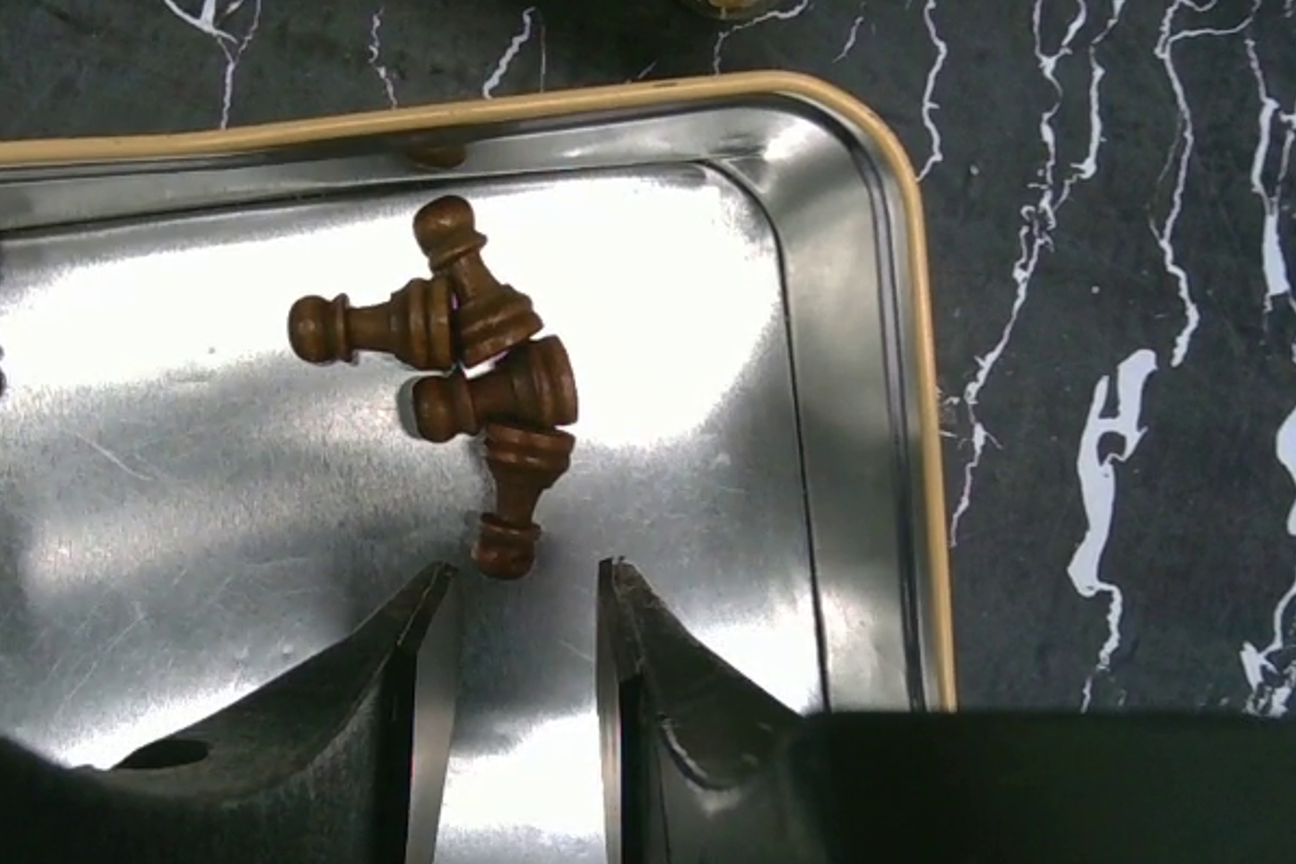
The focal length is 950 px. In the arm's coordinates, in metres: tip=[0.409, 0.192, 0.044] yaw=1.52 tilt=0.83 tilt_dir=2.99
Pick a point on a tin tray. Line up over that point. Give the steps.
Tin tray: at (917, 376)
Spot straight below the gripper: (516, 568)
Gap right in the image ~ 0.053 m
Gap up in the image ~ 0.032 m
Image right, in the arm's axes = (cos(yaw), sin(yaw)) = (cos(1.52), sin(1.52)) = (0.051, 0.999)
Image up, in the arm's axes = (-sin(yaw), cos(yaw)) = (-0.999, 0.051)
Move = gap right * image right + gap up * image up = 0.053 * (0.051, 0.999) + 0.032 * (-0.999, 0.051) = (-0.029, 0.055) m
New position = tip + move = (0.409, 0.192) + (-0.029, 0.055) = (0.380, 0.247) m
Distance to move = sqrt((-0.029)**2 + 0.055**2) = 0.062 m
Lined up already (within 0.02 m)? 0.062 >= 0.02, so no
